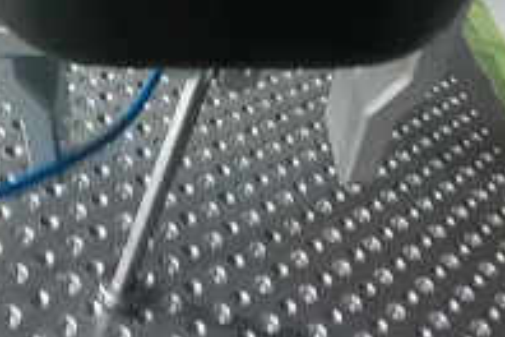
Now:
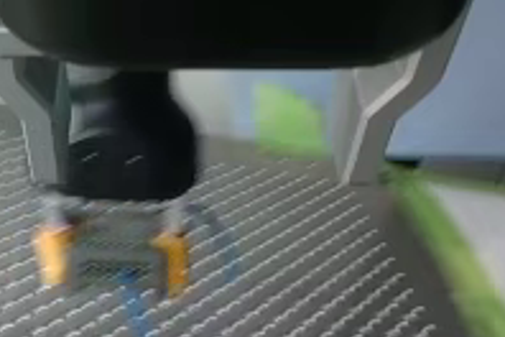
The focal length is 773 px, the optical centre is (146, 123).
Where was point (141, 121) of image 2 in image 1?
out of view
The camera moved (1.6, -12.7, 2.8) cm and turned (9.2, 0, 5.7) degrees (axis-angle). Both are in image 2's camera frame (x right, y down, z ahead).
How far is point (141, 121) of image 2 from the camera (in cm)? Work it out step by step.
Match in image 1: out of view, so can't triangulate
Estimated depth ≈ 30.2 cm
